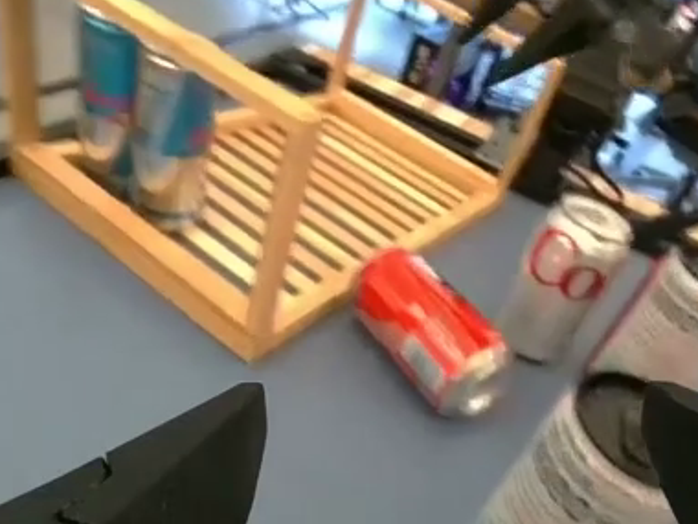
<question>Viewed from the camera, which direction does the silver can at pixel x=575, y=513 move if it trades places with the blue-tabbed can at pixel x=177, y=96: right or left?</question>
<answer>left</answer>
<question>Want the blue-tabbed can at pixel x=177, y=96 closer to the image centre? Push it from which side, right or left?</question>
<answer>left</answer>
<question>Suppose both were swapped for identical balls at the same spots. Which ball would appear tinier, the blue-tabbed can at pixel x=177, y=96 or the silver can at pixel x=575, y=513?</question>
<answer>the blue-tabbed can</answer>
